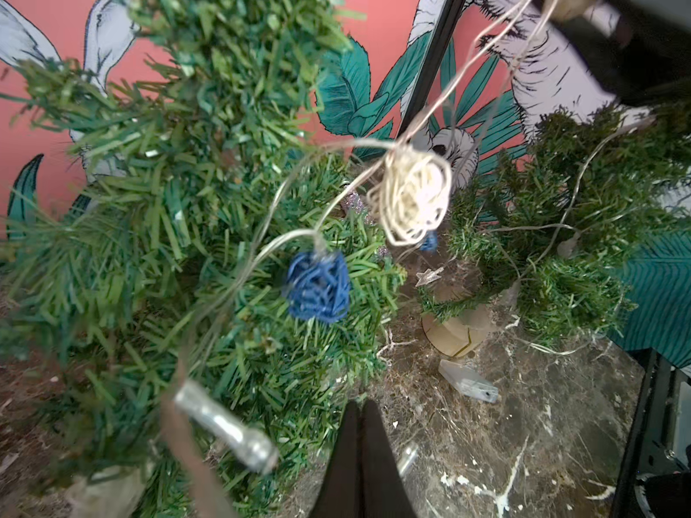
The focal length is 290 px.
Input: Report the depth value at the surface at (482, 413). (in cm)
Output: 41.7
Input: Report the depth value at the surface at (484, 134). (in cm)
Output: 67.2
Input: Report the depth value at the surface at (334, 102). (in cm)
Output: 61.8
